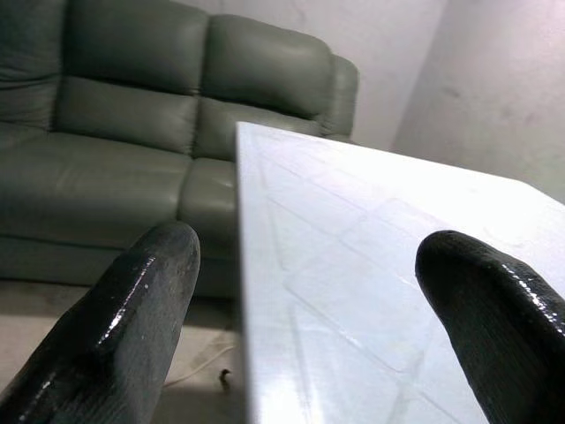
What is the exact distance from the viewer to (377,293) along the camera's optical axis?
32.0 cm

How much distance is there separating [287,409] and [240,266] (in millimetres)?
138

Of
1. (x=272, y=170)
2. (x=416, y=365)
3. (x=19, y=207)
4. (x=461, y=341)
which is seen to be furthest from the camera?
(x=19, y=207)

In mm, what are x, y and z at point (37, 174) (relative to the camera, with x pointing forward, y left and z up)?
(932, 655, 108)

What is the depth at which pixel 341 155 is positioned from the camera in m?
0.750

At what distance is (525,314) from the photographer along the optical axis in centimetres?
6.4

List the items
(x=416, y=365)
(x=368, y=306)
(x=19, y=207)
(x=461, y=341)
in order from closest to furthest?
(x=461, y=341)
(x=416, y=365)
(x=368, y=306)
(x=19, y=207)

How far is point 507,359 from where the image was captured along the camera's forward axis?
68 mm

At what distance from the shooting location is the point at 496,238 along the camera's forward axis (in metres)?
0.537

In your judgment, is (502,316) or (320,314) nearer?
(502,316)

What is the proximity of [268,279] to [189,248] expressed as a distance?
0.207 meters

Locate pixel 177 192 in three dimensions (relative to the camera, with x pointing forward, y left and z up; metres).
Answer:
(1.051, 0.323, 0.067)

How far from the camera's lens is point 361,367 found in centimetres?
23.6

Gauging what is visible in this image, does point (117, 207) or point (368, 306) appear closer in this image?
point (368, 306)

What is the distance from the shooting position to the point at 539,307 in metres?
0.064

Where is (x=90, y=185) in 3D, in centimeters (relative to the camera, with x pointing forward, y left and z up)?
(96.2, 53.1, 7.9)

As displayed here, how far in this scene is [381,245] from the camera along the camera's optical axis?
0.414 m

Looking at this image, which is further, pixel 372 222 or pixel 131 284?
pixel 372 222

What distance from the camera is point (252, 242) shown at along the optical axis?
1.124 ft

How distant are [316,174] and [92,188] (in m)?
0.682

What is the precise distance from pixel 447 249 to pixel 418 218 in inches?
18.13

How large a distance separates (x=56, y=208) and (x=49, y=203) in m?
0.021

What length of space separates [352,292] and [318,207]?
174 millimetres
